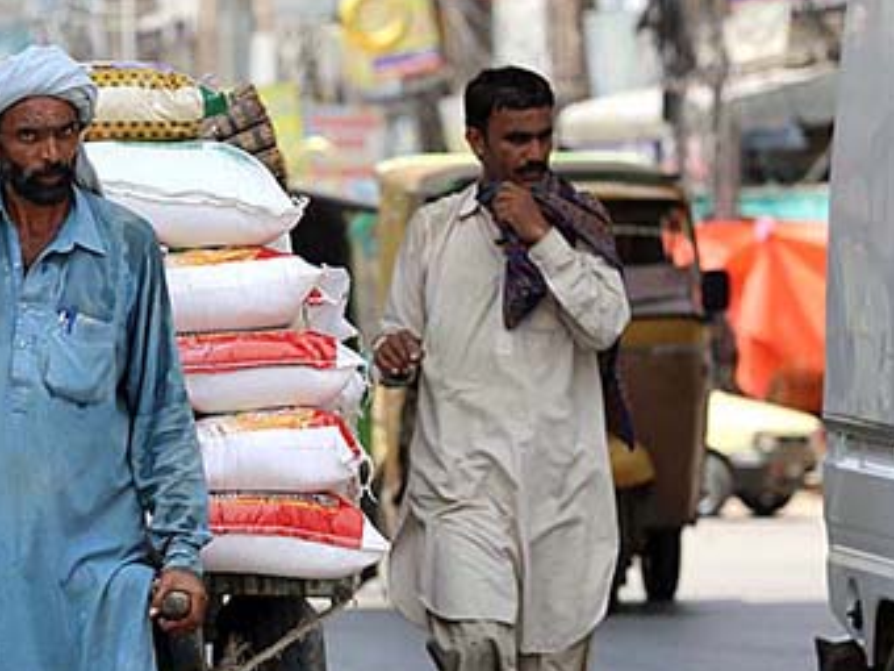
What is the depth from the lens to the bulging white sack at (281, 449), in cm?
1196.8
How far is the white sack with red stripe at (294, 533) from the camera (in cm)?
1192.4
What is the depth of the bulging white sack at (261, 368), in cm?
1214.7
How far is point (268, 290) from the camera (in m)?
12.202
